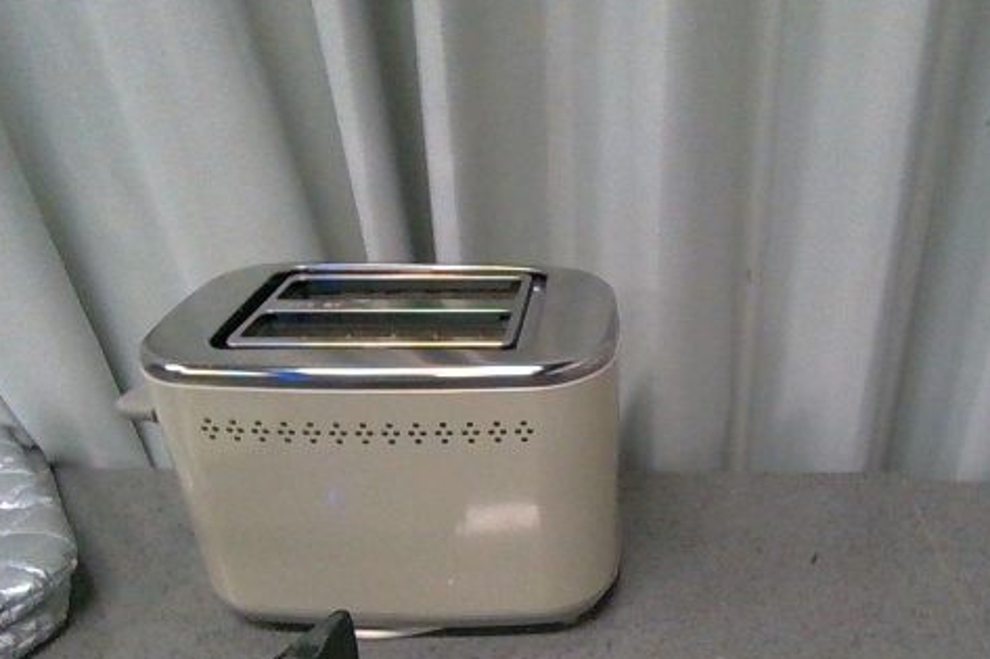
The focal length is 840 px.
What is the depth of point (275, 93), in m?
0.54
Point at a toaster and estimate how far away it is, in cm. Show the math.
Location: (394, 461)
Opposite edges: (170, 449), (618, 449)
Size in the image = 618 - 170 = 448 px
True size ≈ 23.5 cm
Depth = focal length × true size / size in the image = 840 × 23.5 / 448 = 44.1 cm
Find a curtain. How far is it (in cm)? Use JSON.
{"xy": [886, 187], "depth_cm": 53.7}
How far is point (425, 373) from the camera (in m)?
0.40
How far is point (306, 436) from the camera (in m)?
0.42
